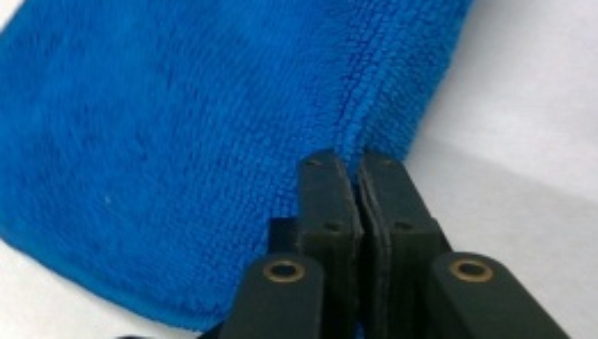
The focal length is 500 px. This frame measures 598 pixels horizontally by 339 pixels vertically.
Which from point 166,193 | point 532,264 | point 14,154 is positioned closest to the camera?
point 532,264

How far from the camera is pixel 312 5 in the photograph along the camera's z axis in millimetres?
133

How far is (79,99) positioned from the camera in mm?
161

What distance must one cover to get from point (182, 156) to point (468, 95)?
7.4 cm

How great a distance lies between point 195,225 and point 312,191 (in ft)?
0.136

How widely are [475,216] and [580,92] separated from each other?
0.038m

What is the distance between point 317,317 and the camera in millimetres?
62

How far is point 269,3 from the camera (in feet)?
0.469

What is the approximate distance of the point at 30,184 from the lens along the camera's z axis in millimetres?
147

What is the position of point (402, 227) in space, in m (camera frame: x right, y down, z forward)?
(0.016, 0.009, 0.075)

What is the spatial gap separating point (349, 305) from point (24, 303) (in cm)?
10.8

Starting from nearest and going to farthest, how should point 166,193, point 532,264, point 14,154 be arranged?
1. point 532,264
2. point 166,193
3. point 14,154

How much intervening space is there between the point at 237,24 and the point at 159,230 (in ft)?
0.209

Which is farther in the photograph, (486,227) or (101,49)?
(101,49)

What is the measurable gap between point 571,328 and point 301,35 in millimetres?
92

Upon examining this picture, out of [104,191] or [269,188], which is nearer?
[269,188]

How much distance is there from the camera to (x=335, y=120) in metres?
0.111

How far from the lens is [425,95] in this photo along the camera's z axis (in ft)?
0.349

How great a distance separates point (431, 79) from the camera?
0.352 feet

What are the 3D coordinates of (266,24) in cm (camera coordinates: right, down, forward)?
(-0.9, -4.1, 14.0)

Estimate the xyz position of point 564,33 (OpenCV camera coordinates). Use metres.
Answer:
(0.065, -0.033, 0.120)

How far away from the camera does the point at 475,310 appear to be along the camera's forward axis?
61mm

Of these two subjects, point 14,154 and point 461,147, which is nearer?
point 461,147
